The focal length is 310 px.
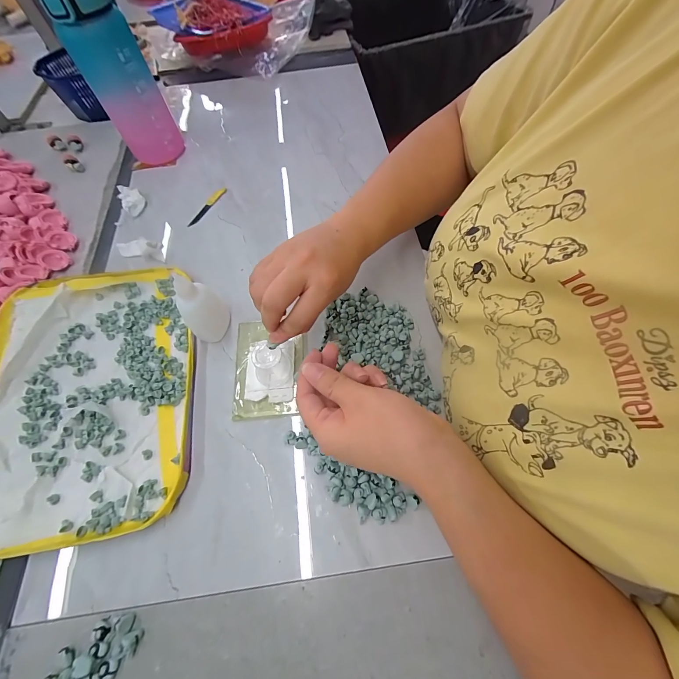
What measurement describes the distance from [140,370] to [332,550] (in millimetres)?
249

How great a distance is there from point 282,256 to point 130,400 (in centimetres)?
21.3

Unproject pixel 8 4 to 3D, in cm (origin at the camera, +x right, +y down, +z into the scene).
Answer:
(-84.8, -85.8, 80.2)

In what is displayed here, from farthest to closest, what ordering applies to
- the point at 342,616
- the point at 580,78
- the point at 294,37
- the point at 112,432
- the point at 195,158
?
the point at 294,37 → the point at 195,158 → the point at 112,432 → the point at 342,616 → the point at 580,78

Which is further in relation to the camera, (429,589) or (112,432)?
(112,432)

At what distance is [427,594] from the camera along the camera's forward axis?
237 millimetres

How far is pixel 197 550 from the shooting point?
254 mm

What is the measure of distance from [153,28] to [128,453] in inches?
40.54

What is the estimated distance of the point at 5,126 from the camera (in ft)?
1.852

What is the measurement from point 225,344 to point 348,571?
0.241 metres

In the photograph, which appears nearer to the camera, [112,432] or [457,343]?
[457,343]

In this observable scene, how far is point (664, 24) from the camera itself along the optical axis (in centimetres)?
15.6

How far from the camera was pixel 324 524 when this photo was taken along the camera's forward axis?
259mm

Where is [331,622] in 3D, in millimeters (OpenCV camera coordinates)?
(-6, 207, 229)

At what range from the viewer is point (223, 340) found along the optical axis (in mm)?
344

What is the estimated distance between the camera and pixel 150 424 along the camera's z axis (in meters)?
0.299

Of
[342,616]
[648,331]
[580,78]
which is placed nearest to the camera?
[648,331]

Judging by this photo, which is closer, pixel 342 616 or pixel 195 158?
pixel 342 616

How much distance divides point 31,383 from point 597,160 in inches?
19.42

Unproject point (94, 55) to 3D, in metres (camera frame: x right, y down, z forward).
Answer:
(-0.288, -0.334, 0.368)

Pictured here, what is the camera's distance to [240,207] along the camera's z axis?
44.3 centimetres

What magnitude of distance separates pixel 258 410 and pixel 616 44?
0.352 m

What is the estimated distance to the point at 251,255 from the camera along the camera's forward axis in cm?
40.2
